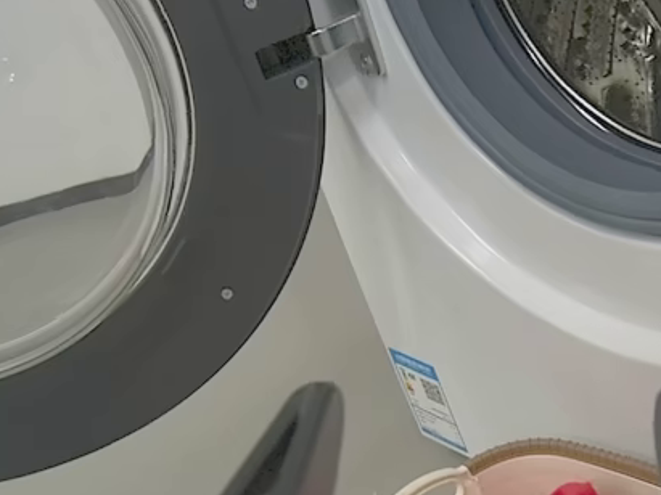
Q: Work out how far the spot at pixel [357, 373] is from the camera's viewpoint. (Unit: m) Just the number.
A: 0.977
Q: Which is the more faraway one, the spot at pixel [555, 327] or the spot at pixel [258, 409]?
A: spot at pixel [258, 409]
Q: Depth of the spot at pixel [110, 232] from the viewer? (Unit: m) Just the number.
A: 0.520
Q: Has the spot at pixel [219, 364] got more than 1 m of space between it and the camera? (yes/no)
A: No
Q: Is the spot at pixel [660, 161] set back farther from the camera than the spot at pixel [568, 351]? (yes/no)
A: No
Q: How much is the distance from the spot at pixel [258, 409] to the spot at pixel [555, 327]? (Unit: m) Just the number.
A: 0.551
